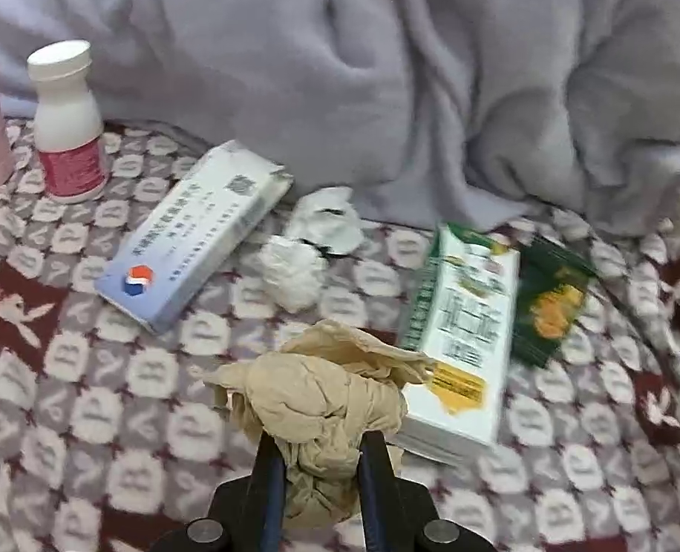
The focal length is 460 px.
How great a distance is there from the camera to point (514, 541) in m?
0.17

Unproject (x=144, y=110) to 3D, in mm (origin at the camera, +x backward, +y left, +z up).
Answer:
(-332, 155, 139)

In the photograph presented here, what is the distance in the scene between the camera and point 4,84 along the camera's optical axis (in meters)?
0.31

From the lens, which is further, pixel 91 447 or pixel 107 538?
pixel 91 447

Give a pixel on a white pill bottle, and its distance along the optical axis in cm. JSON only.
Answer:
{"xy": [67, 124], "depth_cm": 24.2}

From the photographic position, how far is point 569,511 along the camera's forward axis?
182 millimetres

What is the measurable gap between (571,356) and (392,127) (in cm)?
17.3

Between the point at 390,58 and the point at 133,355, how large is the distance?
207 millimetres

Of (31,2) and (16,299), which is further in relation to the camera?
(31,2)

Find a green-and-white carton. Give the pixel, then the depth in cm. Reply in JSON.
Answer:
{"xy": [465, 343], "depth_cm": 19.7}

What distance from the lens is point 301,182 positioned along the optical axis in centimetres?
27.8

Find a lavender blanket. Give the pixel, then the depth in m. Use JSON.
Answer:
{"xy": [364, 38], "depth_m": 0.228}

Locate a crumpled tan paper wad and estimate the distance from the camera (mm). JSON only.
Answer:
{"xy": [320, 409], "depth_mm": 104}

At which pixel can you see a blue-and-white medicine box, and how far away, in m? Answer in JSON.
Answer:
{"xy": [197, 235], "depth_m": 0.235}

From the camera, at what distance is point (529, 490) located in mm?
191

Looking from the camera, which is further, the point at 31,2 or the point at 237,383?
the point at 31,2

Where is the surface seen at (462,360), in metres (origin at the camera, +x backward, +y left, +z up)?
(-0.191, -0.053, -0.035)

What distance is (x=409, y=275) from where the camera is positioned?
0.27 meters

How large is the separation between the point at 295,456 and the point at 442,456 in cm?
10.5

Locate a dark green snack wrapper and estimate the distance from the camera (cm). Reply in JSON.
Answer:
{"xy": [554, 306], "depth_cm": 23.8}

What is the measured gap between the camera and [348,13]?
0.22m

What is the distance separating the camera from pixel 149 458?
0.17m

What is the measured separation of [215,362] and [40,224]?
167 millimetres
